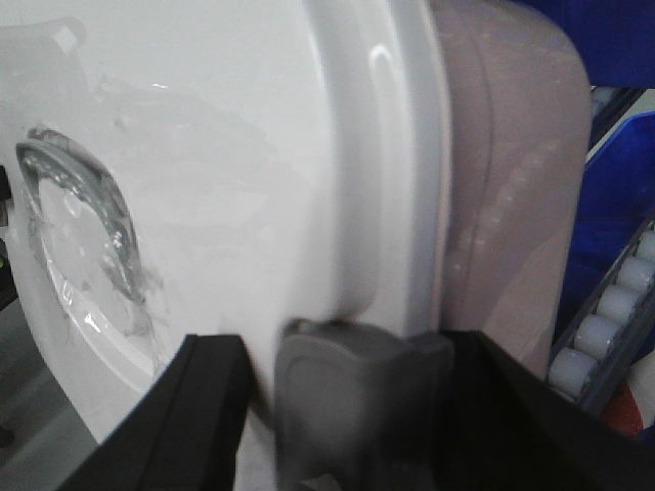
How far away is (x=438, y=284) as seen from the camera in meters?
0.09

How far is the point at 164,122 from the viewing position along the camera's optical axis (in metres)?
0.12

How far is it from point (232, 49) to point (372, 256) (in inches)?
1.83

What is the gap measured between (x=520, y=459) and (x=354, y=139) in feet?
0.18

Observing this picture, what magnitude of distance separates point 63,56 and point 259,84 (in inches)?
3.31

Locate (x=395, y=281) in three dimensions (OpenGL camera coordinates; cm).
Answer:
(1.2, -0.9, -9.1)

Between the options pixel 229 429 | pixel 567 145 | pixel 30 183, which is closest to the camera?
pixel 229 429

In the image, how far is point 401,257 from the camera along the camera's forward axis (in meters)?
0.09

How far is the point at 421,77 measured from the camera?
8.1 cm

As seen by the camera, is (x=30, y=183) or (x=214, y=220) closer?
(x=214, y=220)

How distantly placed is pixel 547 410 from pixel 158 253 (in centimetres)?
10.5

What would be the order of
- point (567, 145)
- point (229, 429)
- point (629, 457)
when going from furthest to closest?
point (567, 145) > point (229, 429) > point (629, 457)

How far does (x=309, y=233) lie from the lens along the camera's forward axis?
0.09 m

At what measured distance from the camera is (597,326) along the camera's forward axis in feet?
1.13

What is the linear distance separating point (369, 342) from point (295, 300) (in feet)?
0.06

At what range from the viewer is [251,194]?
0.342ft

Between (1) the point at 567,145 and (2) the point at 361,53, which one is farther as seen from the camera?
(1) the point at 567,145

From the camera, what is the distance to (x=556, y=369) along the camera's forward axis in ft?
1.10

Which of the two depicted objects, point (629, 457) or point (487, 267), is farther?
point (487, 267)

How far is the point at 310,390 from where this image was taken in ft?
0.30

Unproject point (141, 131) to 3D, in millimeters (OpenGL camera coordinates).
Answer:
(-45, 24, -123)

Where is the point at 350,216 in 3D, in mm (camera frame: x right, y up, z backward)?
(4, 2, -88)

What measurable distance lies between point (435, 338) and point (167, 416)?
0.05 metres
